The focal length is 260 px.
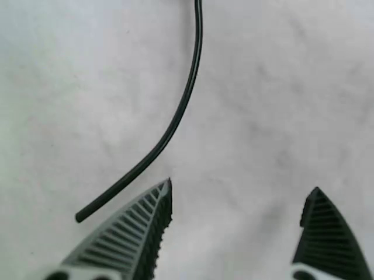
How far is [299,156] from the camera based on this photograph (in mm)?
142

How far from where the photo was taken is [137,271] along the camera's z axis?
7.9cm

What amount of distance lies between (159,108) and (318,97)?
8.4cm

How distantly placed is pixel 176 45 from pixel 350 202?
0.13m

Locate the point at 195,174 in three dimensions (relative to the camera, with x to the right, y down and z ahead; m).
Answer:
(0.005, 0.020, 0.148)

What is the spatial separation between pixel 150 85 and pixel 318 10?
3.73 inches

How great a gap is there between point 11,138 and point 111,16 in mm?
90

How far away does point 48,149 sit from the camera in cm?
15.4

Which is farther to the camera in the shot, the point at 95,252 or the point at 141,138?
the point at 141,138

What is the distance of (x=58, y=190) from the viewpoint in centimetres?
15.6

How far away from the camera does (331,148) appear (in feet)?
0.46

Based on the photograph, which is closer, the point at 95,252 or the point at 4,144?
the point at 95,252

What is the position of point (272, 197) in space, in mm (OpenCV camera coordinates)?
(47, 32, 146)

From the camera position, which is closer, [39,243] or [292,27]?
[292,27]

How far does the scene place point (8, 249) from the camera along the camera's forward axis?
6.28 inches

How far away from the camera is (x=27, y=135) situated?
0.504 feet

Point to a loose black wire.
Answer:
(175, 117)

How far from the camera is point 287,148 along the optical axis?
0.466 feet
